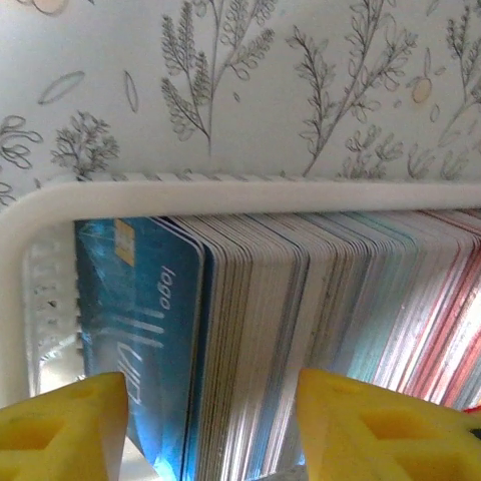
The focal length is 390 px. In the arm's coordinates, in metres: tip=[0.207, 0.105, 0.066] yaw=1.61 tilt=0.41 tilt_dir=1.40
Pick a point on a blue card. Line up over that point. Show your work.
Blue card: pixel (139, 331)
Spot straight below the gripper: (212, 389)
Offset right in the picture ≈ -0.012 m
Offset up in the picture ≈ 0.005 m
Picture right, in the arm's axes = (cos(yaw), sin(yaw)) = (cos(1.61), sin(1.61)) = (-0.039, 0.999)
Picture up, in the arm's axes = (-sin(yaw), cos(yaw)) = (-0.999, -0.039)
Move = offset right × picture right + offset up × picture up = -0.012 × (-0.039, 0.999) + 0.005 × (-0.999, -0.039) = (-0.005, -0.012) m
Goal = tip + move = (0.207, 0.105) + (-0.005, -0.012) = (0.202, 0.093) m
Distance to move = √((-0.005)² + (-0.012)²) = 0.013 m
Lined up before moving (within 0.02 m)? 0.013 < 0.02, so yes
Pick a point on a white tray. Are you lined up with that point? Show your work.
White tray: pixel (4, 281)
Spot straight below the gripper: (212, 389)
Offset right in the picture ≈ -0.039 m
Offset up in the picture ≈ 0.033 m
Picture right, in the arm's axes = (cos(yaw), sin(yaw)) = (cos(1.61), sin(1.61)) = (-0.039, 0.999)
Picture up, in the arm's axes = (-sin(yaw), cos(yaw)) = (-0.999, -0.039)
Move = offset right × picture right + offset up × picture up = -0.039 × (-0.039, 0.999) + 0.033 × (-0.999, -0.039) = (-0.031, -0.040) m
Goal = tip + move = (0.207, 0.105) + (-0.031, -0.040) = (0.176, 0.065) m
Distance to move = √((-0.031)² + (-0.040)²) = 0.051 m
Lined up (within 0.02 m)? 0.051 ≥ 0.02, so no
